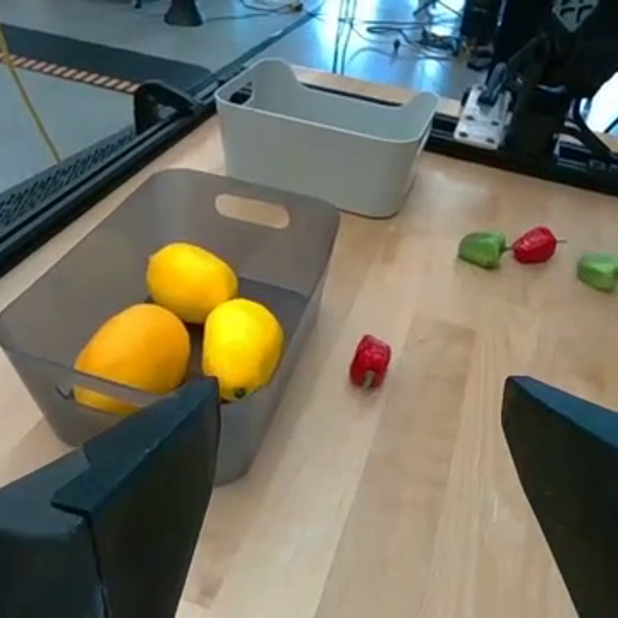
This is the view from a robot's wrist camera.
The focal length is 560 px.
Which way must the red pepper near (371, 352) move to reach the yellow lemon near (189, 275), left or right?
left
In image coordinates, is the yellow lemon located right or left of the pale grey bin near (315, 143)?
left
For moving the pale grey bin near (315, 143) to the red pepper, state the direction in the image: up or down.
down
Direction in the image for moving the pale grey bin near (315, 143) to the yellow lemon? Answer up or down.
down
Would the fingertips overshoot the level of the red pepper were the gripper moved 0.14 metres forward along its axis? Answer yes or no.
no
